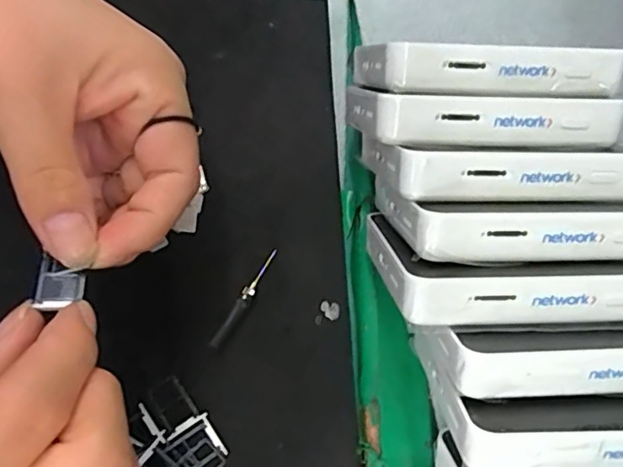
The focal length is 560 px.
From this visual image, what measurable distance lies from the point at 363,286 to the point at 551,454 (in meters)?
0.113

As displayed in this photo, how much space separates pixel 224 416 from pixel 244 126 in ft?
0.457

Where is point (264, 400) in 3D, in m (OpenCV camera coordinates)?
(-0.020, 0.073, 0.241)

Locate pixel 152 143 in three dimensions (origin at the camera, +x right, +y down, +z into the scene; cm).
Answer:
(-5.4, -3.1, 19.3)

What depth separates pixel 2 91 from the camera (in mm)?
170

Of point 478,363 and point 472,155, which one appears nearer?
point 478,363

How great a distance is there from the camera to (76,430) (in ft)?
0.466

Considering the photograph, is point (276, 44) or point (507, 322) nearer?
point (507, 322)

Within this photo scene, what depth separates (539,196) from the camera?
202 mm

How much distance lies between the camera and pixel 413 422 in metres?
0.240

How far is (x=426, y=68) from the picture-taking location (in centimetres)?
21.3

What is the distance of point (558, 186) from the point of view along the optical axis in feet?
0.663

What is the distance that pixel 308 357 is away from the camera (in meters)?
0.252

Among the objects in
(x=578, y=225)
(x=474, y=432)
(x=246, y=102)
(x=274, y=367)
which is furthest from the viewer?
(x=246, y=102)

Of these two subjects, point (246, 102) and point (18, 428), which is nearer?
point (18, 428)

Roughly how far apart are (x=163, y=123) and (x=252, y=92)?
104 millimetres

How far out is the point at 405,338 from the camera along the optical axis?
9.96 inches

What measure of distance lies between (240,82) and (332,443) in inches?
7.11

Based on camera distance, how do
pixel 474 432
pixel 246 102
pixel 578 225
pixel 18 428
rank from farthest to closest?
1. pixel 246 102
2. pixel 578 225
3. pixel 474 432
4. pixel 18 428

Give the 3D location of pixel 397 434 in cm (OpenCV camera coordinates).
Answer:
(3.7, 8.7, 23.8)

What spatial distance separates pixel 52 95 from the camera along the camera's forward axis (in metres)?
0.177

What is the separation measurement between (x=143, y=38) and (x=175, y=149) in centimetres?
3.9

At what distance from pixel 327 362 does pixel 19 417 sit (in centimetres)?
14.2
